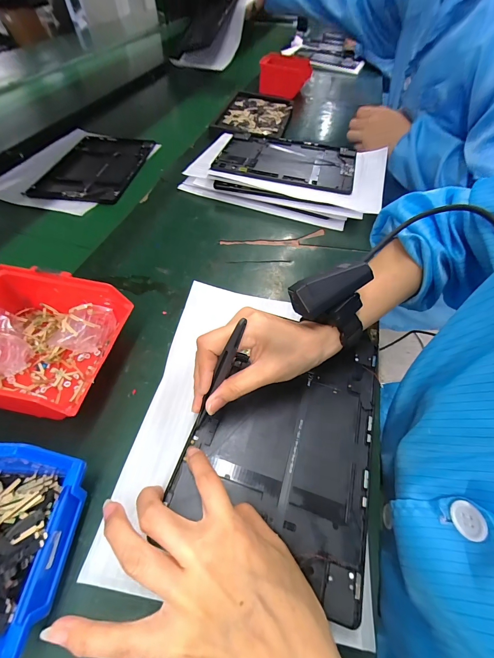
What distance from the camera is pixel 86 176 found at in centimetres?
53.1

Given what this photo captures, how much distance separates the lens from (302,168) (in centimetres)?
50.5

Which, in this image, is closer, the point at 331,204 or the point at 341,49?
the point at 331,204

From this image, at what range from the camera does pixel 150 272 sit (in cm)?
38.1

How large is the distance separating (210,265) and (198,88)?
837 mm

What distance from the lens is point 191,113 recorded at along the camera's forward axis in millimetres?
1083

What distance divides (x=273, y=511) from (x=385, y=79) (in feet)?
4.379

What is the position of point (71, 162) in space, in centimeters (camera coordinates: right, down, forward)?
(-33.3, -31.6, 55.3)

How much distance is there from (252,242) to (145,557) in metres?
0.375

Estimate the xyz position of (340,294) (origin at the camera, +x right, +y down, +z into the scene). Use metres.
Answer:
(0.080, -0.030, 0.250)

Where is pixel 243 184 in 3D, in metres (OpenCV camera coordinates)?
(-0.005, -0.236, 0.476)

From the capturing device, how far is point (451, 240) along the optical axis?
27.3 centimetres

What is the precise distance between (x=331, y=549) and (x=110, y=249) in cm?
41.6

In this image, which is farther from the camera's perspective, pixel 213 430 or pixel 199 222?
pixel 199 222

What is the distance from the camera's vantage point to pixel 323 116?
2.410 ft

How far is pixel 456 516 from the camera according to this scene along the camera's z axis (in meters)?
0.173

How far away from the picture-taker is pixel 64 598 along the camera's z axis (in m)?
0.193

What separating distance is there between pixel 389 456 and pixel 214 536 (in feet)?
0.658

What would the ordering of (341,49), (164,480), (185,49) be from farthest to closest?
1. (341,49)
2. (185,49)
3. (164,480)

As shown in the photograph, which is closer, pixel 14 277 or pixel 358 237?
pixel 14 277

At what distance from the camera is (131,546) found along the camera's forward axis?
167mm

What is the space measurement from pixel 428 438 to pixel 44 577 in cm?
27.0

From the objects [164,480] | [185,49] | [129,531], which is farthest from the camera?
[185,49]
